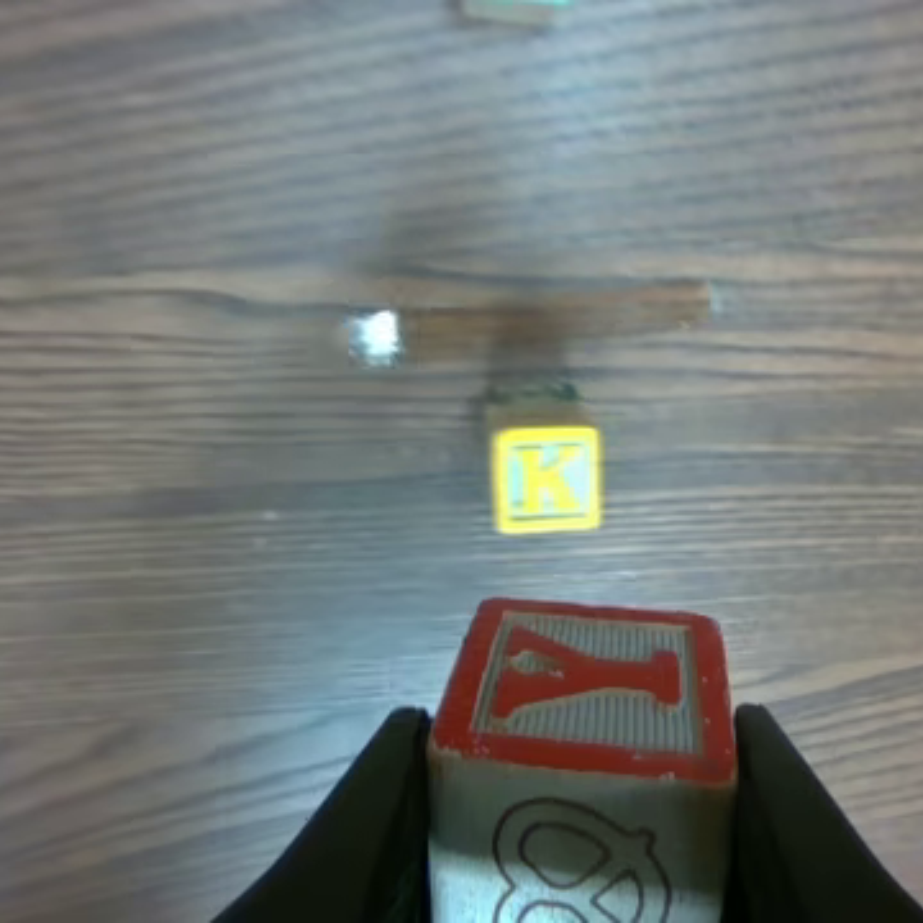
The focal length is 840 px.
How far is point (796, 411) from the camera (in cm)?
30.1
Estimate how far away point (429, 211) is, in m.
0.27
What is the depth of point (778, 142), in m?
0.27
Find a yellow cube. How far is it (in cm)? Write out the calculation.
Position in the image: (544, 457)
Opposite edges: (493, 480), (601, 480)
Size in the image = 601 - 493 = 108 px
True size ≈ 3.0 cm
Depth = focal length × true size / size in the image = 840 × 3.0 / 108 = 23.3 cm
